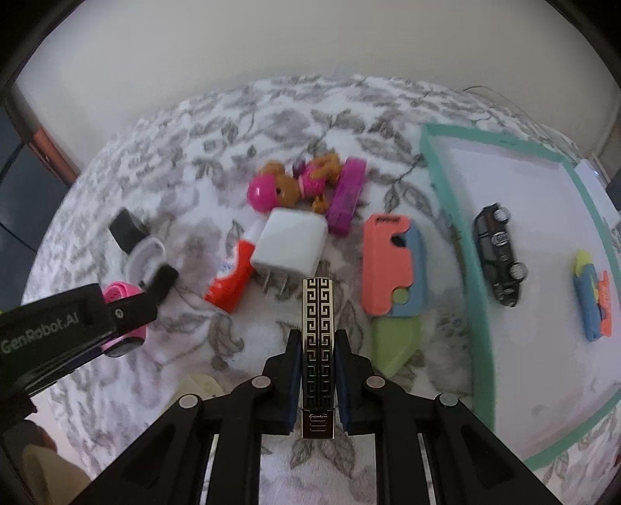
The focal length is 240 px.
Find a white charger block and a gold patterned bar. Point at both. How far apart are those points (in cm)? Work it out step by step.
White charger block: at (290, 246), depth ≈ 15.0 cm
Gold patterned bar: at (318, 311), depth ≈ 11.2 cm
Offset across the image ≈ 3.9 cm
Depth offset = 15.0 - 11.2 = 3.8 cm
Distance = sqrt(offset across the image^2 + depth offset^2) = sqrt(3.9^2 + 3.8^2) = 5.4 cm
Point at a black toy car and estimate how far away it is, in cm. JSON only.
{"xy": [503, 272], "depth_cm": 11.5}
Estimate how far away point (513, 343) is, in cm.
11.9
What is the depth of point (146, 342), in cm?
16.3
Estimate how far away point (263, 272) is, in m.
0.163
